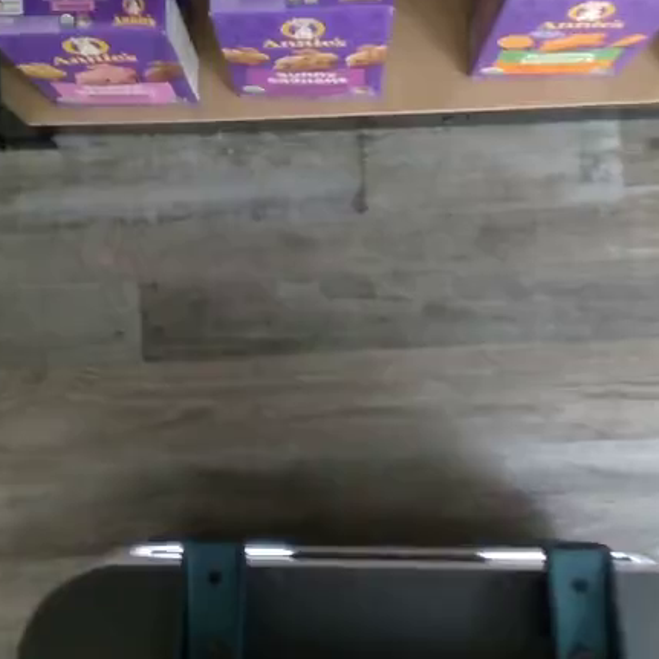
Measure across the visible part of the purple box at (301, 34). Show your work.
Real size: about 13.7 cm
Endpoints: (217, 34), (390, 34)
Size in pixels = 390 - 217 = 173 px
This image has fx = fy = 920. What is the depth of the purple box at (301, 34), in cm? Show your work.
Depth = focal length * real size / size in pixels = 920 * 13.7 / 173 = 72.9 cm
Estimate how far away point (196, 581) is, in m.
0.605
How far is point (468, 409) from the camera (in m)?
0.938
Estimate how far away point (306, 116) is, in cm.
90.1
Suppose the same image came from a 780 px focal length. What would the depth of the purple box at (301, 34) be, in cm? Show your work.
Depth = focal length * real size / size in pixels = 780 * 13.7 / 173 = 61.8 cm
